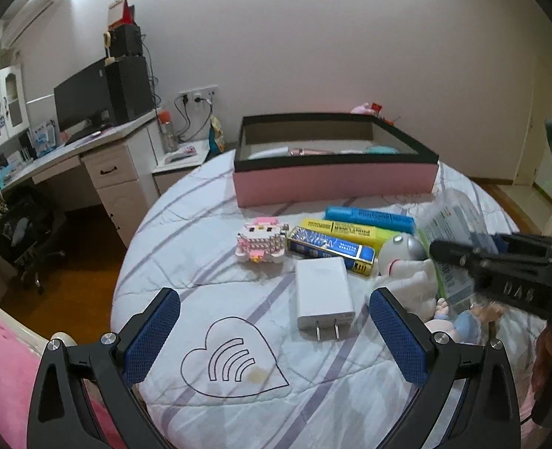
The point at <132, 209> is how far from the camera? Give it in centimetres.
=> Approx. 103.0 centimetres
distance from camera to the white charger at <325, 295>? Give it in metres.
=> Approx. 0.149 metres
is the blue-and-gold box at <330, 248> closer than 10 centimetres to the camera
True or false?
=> False
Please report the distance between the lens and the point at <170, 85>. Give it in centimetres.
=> Approx. 111.4 centimetres
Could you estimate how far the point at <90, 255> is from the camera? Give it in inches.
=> Approx. 47.2 inches
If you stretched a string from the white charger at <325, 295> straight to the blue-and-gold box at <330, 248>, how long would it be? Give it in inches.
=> Approx. 2.1 inches
